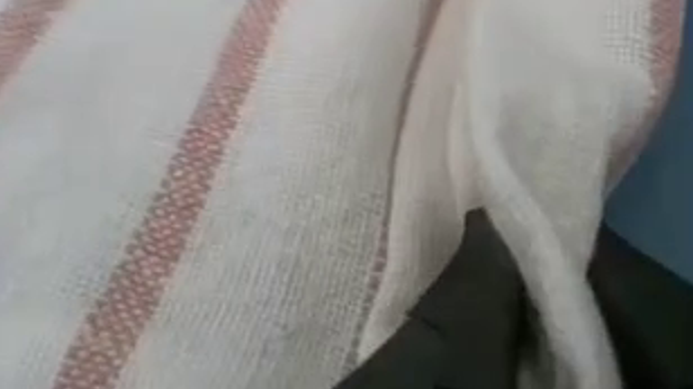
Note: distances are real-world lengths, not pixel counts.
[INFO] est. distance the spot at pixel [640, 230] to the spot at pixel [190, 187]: 7.0cm
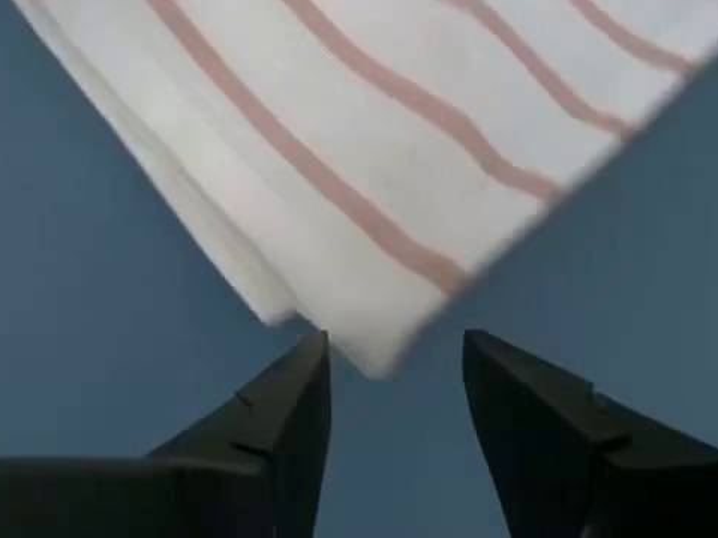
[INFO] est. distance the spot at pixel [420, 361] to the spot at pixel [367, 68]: 9.7cm
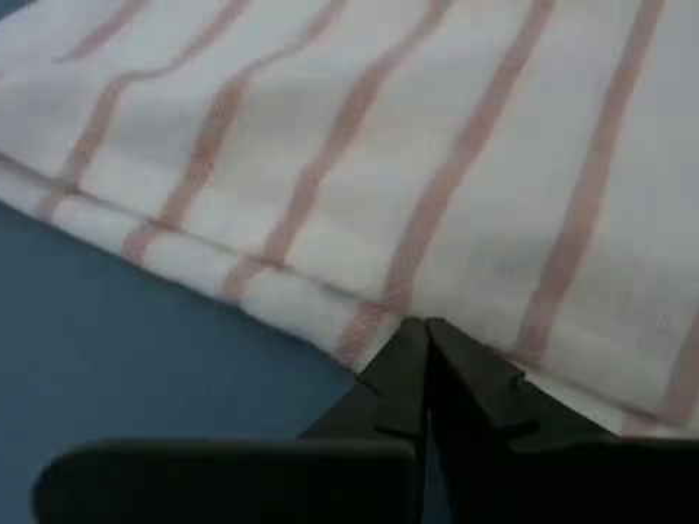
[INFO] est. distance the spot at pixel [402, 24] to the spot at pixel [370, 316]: 10.3cm
